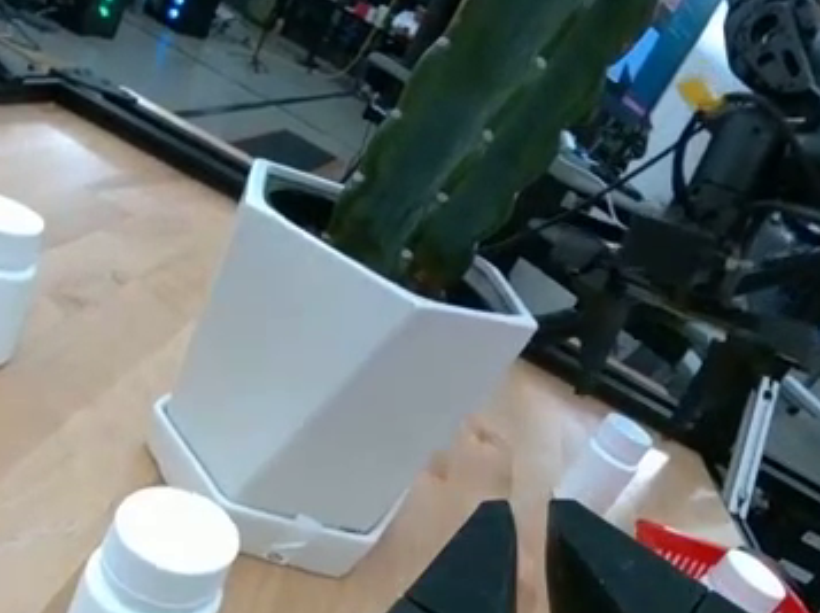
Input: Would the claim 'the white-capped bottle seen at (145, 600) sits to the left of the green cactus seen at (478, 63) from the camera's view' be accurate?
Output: Yes
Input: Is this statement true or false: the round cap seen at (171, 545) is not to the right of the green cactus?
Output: True
